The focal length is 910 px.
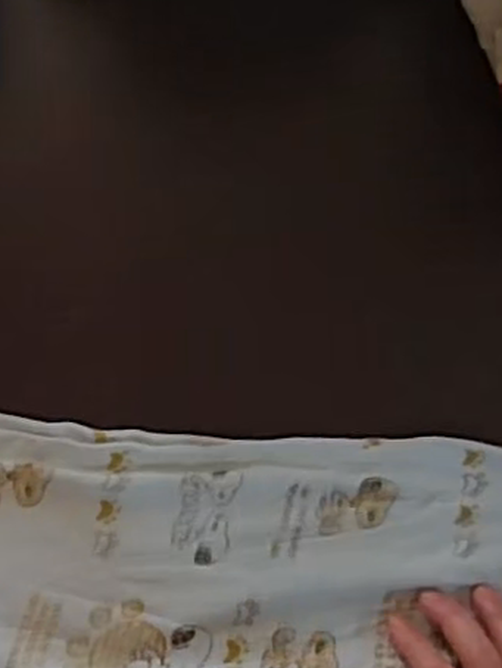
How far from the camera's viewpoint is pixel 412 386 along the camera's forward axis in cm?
94.8

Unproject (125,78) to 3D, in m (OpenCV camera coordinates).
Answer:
(-0.130, -0.265, 0.922)

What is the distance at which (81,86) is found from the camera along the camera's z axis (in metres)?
0.911

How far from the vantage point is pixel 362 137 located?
931 millimetres

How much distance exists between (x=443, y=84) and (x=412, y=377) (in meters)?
0.296

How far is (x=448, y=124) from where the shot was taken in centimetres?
89.3

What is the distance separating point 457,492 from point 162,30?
0.550 meters

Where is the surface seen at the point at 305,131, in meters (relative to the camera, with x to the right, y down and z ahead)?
(0.056, -0.212, 0.943)

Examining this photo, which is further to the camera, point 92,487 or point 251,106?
point 251,106

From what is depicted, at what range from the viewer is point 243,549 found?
619 millimetres

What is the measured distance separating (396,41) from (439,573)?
0.519 metres

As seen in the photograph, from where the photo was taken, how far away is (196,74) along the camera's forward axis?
3.046ft

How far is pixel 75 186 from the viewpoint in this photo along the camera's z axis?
0.940 m

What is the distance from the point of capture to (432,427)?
941 mm

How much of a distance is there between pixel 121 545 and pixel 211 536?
0.061 metres

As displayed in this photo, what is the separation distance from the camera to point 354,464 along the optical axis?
635 mm

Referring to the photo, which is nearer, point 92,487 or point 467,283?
point 92,487

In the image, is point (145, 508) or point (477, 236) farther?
point (477, 236)

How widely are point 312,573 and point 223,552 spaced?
0.205ft

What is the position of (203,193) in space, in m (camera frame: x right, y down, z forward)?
(-0.052, -0.152, 0.968)

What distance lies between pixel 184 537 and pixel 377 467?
0.463 feet
